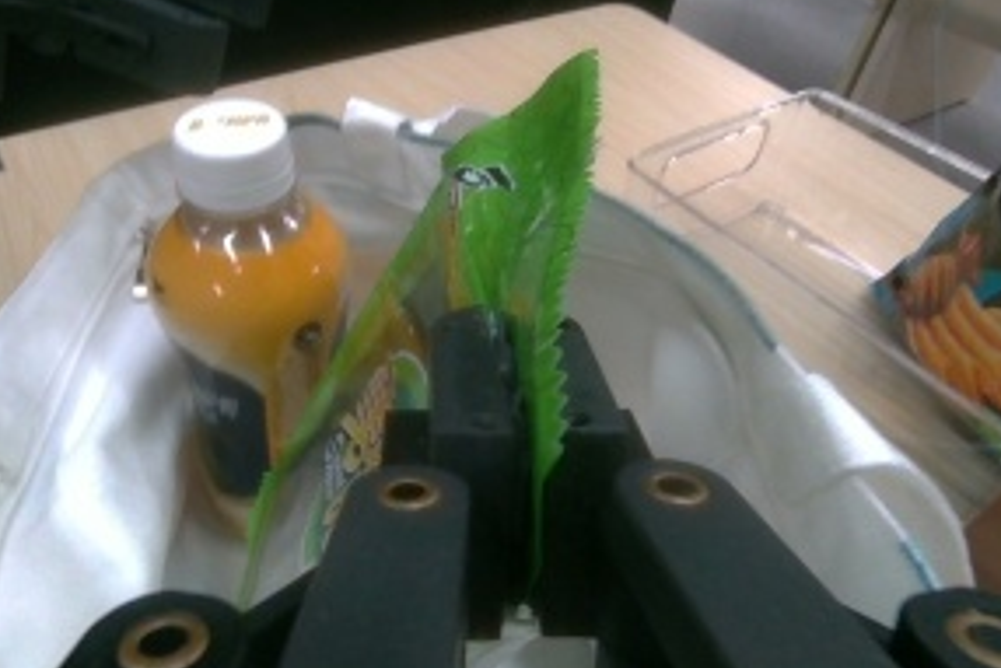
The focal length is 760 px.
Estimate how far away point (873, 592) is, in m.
0.155
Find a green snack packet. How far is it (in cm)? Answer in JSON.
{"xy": [484, 253], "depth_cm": 11.3}
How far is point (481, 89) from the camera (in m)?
0.561
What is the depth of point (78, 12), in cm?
21.3
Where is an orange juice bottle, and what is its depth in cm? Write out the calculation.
Position in the image: (246, 253)
Edges: (168, 329), (339, 279)
Apparent span = √((339 - 168)² + (329 - 279)²) = 178 px
Actual span ≈ 5.1 cm
Depth = focal length × actual span / apparent span = 760 × 5.1 / 178 = 21.8 cm
